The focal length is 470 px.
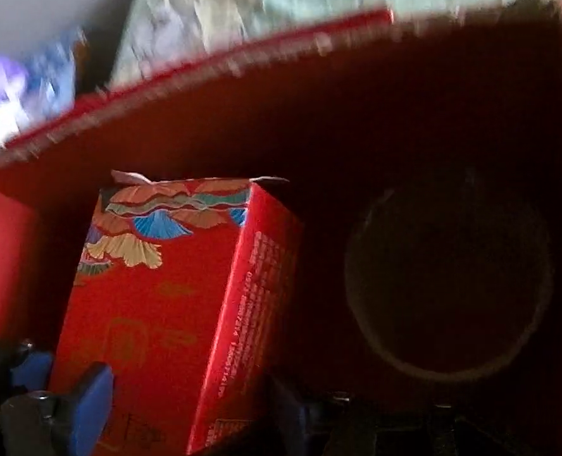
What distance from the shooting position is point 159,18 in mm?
412

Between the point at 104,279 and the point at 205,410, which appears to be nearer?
the point at 205,410

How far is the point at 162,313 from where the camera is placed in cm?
14.6

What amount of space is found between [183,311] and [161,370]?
0.020 metres

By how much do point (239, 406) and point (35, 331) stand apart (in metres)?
0.173

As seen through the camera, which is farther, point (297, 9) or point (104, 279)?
point (297, 9)

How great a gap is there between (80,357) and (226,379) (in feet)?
0.191

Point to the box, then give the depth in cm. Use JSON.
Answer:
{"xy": [166, 304], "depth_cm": 14.6}

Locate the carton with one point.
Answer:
(257, 49)

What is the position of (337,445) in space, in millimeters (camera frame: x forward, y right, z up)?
(75, 11, -37)

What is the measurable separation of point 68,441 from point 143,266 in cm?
7.9

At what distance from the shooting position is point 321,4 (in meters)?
0.319

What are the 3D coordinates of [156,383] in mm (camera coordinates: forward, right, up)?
(134, -37, -48)

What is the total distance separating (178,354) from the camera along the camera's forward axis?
0.448 feet

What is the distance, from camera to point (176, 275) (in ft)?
0.489

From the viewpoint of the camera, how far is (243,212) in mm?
146

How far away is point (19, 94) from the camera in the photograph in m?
0.450

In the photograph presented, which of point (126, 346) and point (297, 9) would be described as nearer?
point (126, 346)

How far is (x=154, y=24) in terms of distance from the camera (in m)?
0.413
